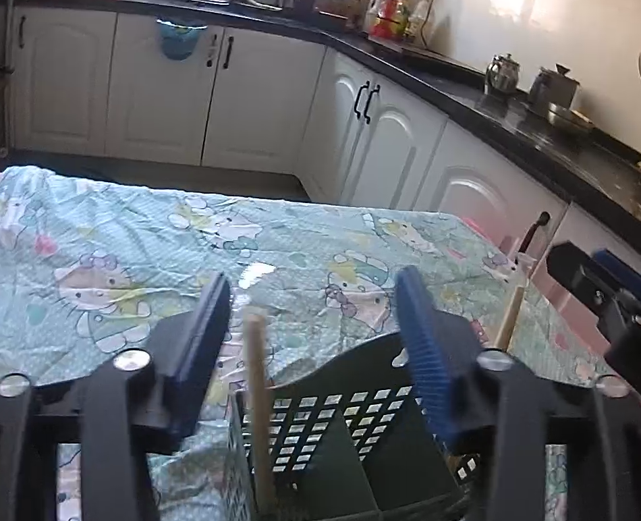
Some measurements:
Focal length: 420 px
**What is the direct line distance between the surface at (272, 18) and the surface at (172, 116)?
A: 57cm
B: 30cm
C: 206cm
D: 108cm**
A

**Which of the surface at (272, 18) and the surface at (330, 9) is at the greater distance from the camera?
A: the surface at (272, 18)
B: the surface at (330, 9)**
B

**If I'm looking through this camera, how far away is the surface at (172, 116)?
A: 240cm
B: 391cm
C: 147cm**
C

